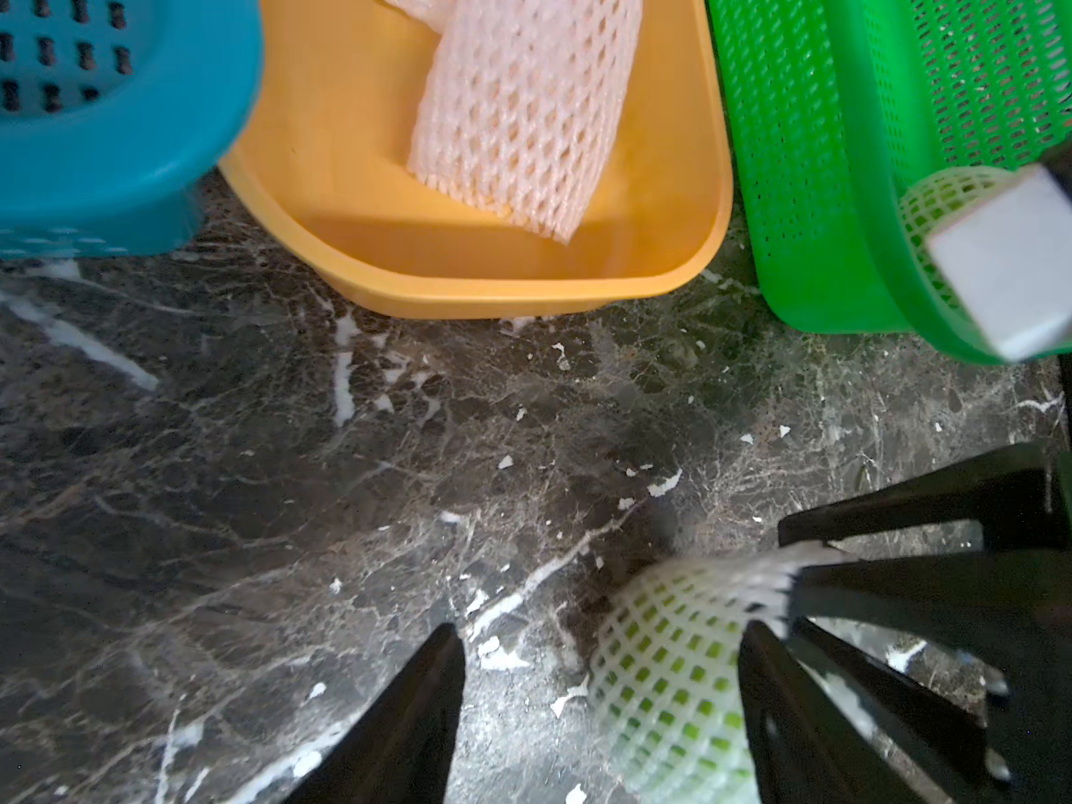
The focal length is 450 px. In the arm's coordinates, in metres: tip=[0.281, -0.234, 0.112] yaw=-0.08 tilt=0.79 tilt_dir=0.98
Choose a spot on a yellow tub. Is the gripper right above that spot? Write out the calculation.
Yellow tub: at (415, 255)
Where the gripper would land: (491, 570)
Error right in the picture ≈ -0.036 m
Error up in the picture ≈ 0.116 m
Picture right, in the arm's axes = (cos(yaw), sin(yaw)) = (cos(-0.08), sin(-0.08)) = (0.997, -0.080)
Picture up, in the arm's axes = (-sin(yaw), cos(yaw)) = (0.080, 0.997)
Move = error right · picture right + error up · picture up = -0.036 · (0.997, -0.080) + 0.116 · (0.080, 0.997) = (-0.027, 0.119) m
Goal = tip + move = (0.281, -0.234) + (-0.027, 0.119) = (0.254, -0.115) m
Distance to move = √((-0.027)² + 0.119²) = 0.122 m
Lined up (within 0.02 m)? 0.122 ≥ 0.02, so no
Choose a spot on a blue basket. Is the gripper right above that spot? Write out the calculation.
Blue basket: at (142, 126)
Where the gripper would land: (491, 570)
Error right in the picture ≈ -0.081 m
Error up in the picture ≈ 0.081 m
Picture right, in the arm's axes = (cos(yaw), sin(yaw)) = (cos(-0.08), sin(-0.08)) = (0.997, -0.080)
Picture up, in the arm's axes = (-sin(yaw), cos(yaw)) = (0.080, 0.997)
Move = error right · picture right + error up · picture up = -0.081 · (0.997, -0.080) + 0.081 · (0.080, 0.997) = (-0.074, 0.087) m
Goal = tip + move = (0.281, -0.234) + (-0.074, 0.087) = (0.207, -0.147) m
Distance to move = √((-0.074)² + 0.087²) = 0.114 m
Lined up (within 0.02 m)? 0.114 ≥ 0.02, so no
